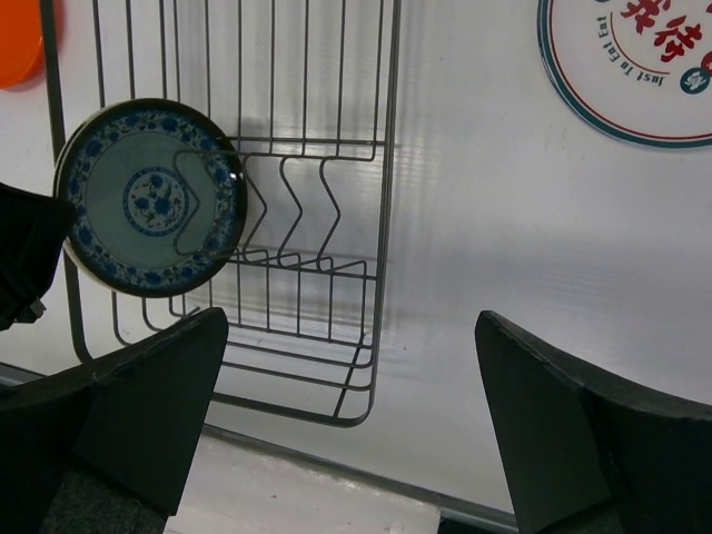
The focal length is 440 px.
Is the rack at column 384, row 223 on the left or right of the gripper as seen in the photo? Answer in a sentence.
Relative to the gripper, the rack at column 384, row 223 is on the right.
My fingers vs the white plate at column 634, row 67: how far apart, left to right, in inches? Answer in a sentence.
Relative to the jaws, the side-to-side position of the white plate at column 634, row 67 is 7.4in right.
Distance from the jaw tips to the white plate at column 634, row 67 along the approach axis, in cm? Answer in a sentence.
The fingertips would draw level with the white plate at column 634, row 67 after a forward move of 21.1cm.
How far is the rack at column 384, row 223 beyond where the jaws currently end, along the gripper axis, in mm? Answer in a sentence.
The forward distance from the fingertips along the gripper's axis to the rack at column 384, row 223 is 185mm.
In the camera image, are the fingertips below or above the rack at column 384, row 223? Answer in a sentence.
The fingertips appear below the rack at column 384, row 223 in the camera image.
